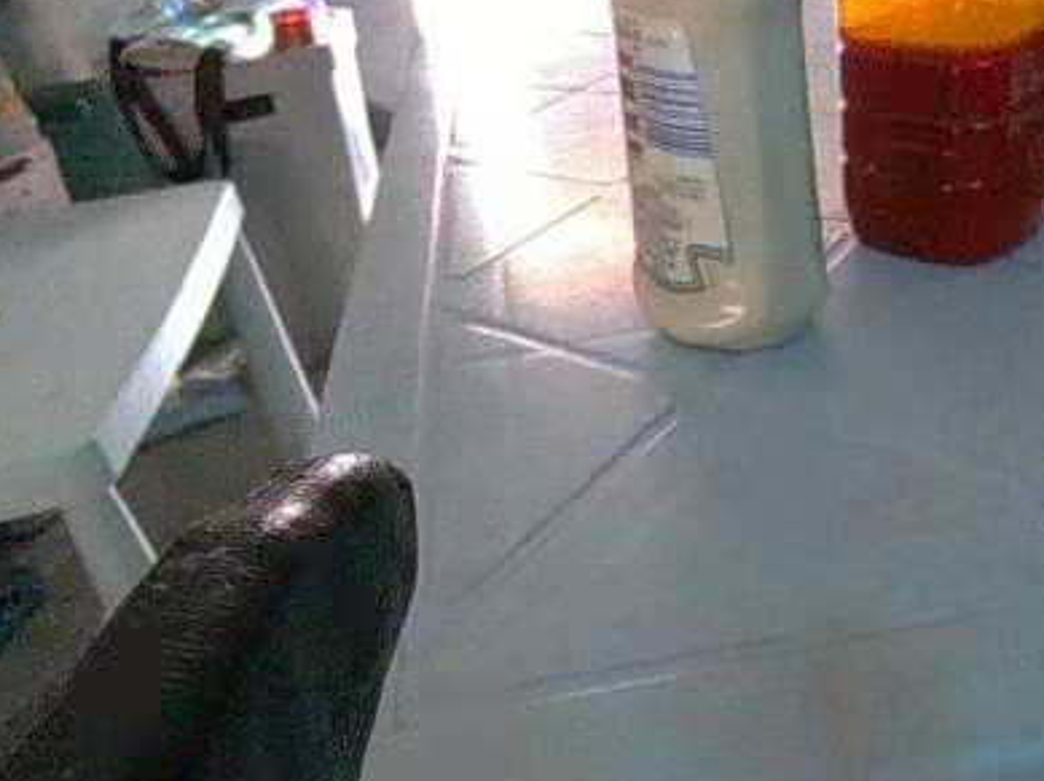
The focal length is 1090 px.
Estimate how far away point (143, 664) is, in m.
0.064
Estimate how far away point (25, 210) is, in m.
1.340
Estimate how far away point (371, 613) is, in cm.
9.0
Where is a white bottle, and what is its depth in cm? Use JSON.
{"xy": [715, 84], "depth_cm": 24.6}
